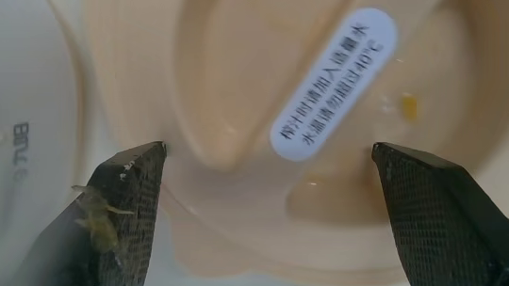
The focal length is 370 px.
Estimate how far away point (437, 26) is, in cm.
9.1
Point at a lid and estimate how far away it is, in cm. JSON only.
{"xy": [274, 35], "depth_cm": 9.6}
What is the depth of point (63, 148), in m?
0.099
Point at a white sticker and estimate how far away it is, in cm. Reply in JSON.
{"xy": [360, 48], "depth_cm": 8.0}
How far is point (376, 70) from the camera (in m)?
0.081
